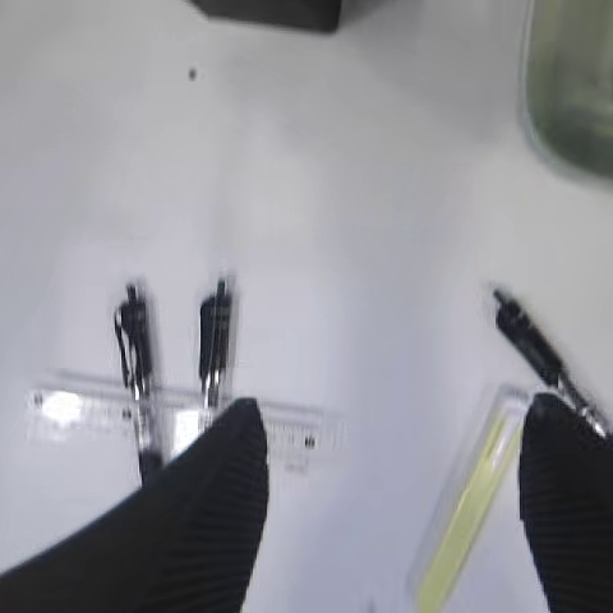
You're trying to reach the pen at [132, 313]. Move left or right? left
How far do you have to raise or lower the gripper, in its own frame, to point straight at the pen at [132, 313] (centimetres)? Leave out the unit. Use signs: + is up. -8.1
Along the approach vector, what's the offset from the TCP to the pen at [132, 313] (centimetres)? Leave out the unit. 20.4
